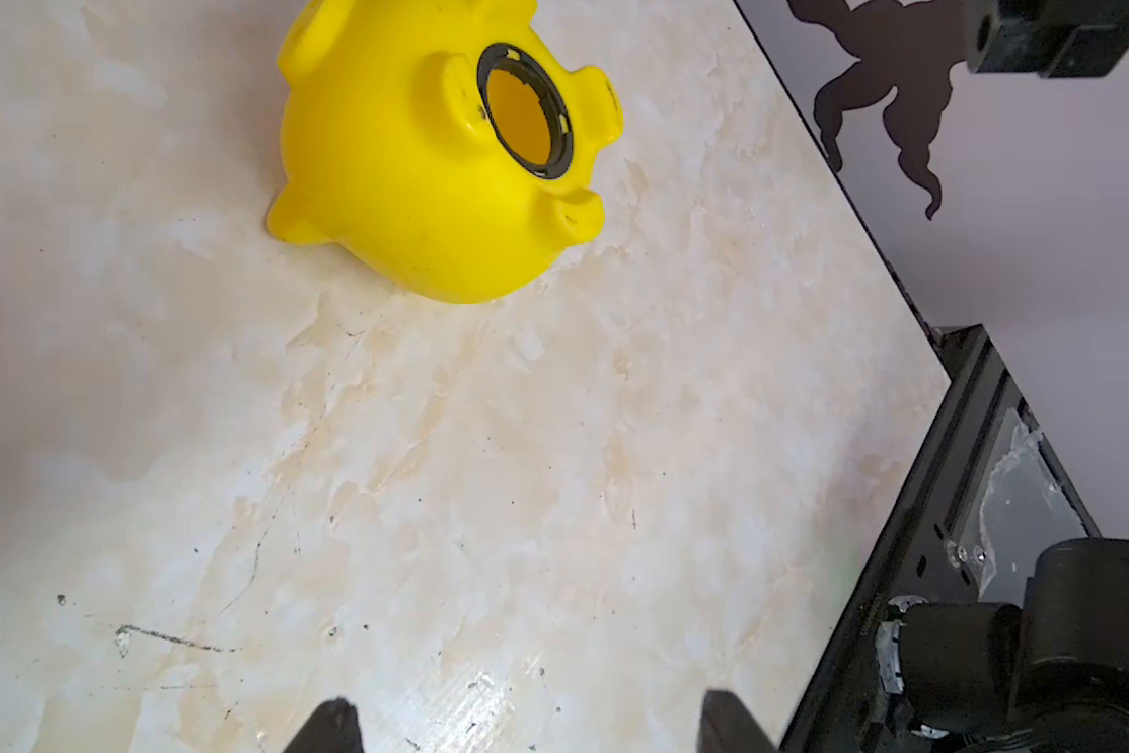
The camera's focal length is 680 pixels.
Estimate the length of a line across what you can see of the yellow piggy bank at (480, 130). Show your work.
True size ≈ 11.8 cm
Edges: (284, 117), (613, 139)
Size in pixels = √((613 − 284)² + (139 − 117)²) = 330 px
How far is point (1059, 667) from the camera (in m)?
0.297
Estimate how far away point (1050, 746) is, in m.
0.306
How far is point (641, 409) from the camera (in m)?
0.356
